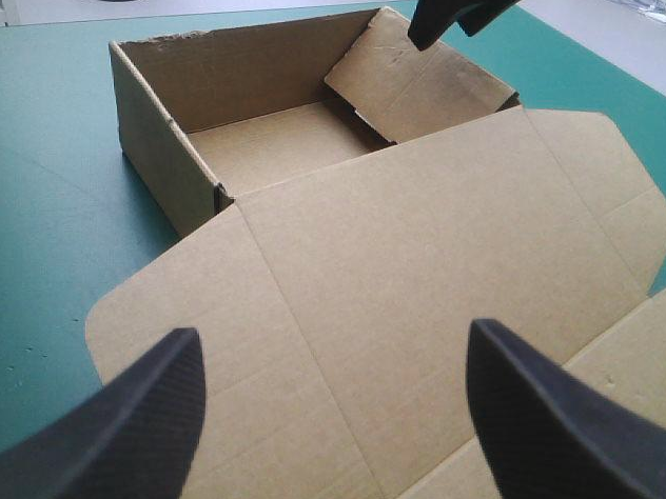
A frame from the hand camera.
Prompt: Which is further into the scene, the spot at (x=235, y=91) or the flat lid near (x=418, y=282)? Answer in a sentence.
Response: Ranking the spot at (x=235, y=91) and the flat lid near (x=418, y=282) by depth, the farther comes out as the spot at (x=235, y=91).

Prompt: Estimate depth: the spot at (x=287, y=42). Use m. Answer in a sentence.
Response: From the viewpoint of this photo, the spot at (x=287, y=42) is 0.479 m away.

Prompt: How distant is the flat lid near (x=418, y=282) from the spot at (x=501, y=331)? Use m. Answer in a sentence.
Response: The distance separating the spot at (x=501, y=331) and the flat lid near (x=418, y=282) is roughly 0.211 m.

